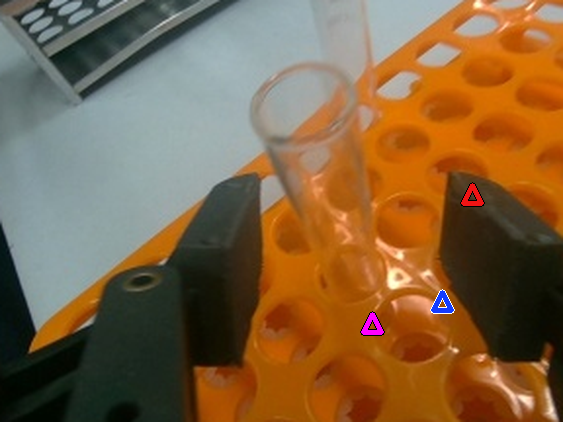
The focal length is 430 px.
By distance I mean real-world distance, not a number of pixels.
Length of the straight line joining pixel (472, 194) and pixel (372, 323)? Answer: Around 1.7 in, point to point.
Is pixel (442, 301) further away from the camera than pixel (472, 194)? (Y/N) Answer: Y.
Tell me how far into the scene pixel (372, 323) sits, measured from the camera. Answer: 4.2 in.
